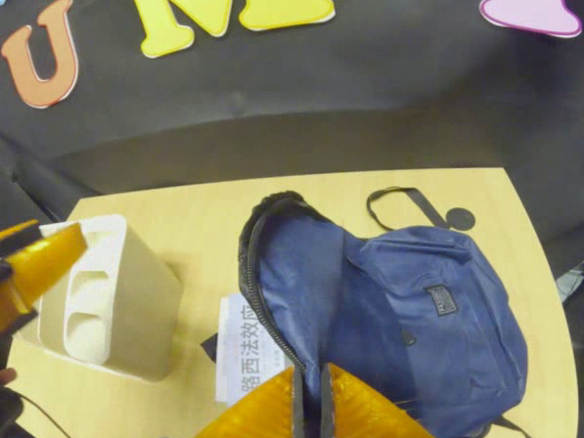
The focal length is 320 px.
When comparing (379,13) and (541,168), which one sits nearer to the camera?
(379,13)

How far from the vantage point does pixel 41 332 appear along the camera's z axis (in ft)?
1.224

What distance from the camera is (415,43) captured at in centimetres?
42.4

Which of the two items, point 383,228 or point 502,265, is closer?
point 502,265

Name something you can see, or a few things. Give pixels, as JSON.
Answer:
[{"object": "book", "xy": [244, 340]}, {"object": "blue fabric schoolbag", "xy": [392, 303]}]

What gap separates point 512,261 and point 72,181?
111.4cm

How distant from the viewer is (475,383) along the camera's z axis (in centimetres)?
28.2

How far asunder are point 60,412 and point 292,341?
0.660m

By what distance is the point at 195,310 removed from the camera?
0.523 m

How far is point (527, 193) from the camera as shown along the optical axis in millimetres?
603

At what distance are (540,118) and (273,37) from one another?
516mm

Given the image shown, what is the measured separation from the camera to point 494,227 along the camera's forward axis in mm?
501

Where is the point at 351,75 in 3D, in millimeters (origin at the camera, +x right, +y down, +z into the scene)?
(97, -280, 494)

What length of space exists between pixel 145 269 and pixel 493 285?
0.507 m

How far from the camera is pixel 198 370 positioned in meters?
0.439

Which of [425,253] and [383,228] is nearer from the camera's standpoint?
[425,253]

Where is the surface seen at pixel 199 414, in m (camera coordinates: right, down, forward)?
(-0.146, 0.325, 0.384)

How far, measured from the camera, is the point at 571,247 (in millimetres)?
669
